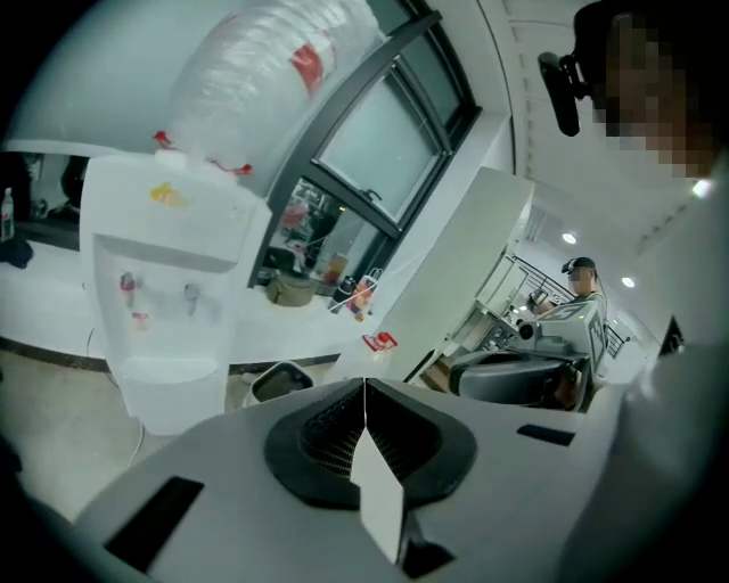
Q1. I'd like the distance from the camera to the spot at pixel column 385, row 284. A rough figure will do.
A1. 1.32 m

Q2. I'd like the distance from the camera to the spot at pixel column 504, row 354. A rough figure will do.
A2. 0.14 m

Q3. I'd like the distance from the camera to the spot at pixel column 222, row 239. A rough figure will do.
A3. 0.21 m

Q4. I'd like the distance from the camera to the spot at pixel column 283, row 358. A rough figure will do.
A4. 0.87 m

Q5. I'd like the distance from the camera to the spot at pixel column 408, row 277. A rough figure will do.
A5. 1.23 m

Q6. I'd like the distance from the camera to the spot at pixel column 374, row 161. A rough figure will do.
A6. 0.89 m

